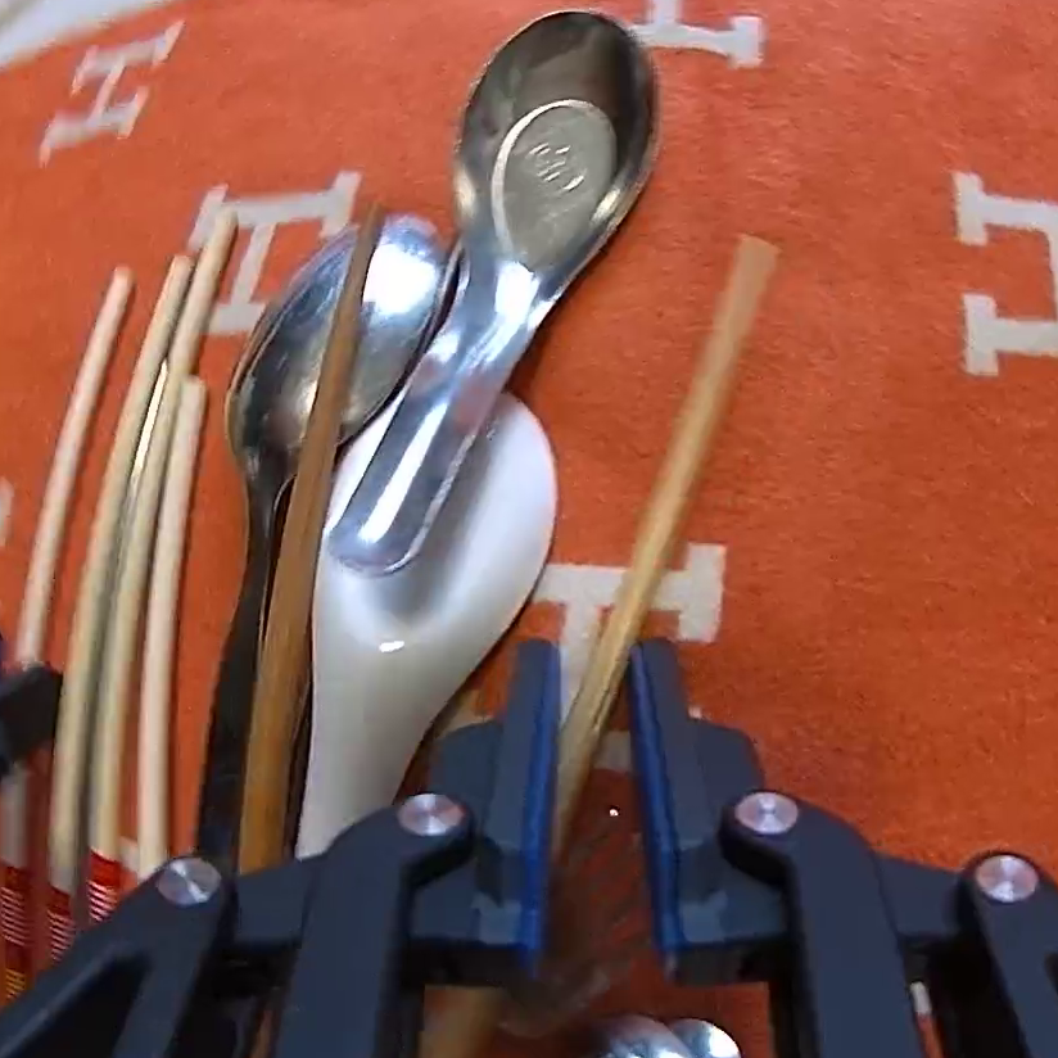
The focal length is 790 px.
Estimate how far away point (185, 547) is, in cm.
14.8
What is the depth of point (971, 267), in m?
0.136
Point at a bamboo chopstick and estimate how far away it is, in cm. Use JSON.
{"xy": [457, 1018], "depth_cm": 10.9}
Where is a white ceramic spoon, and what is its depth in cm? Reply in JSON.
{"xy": [399, 641], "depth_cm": 11.9}
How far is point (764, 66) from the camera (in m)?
0.154
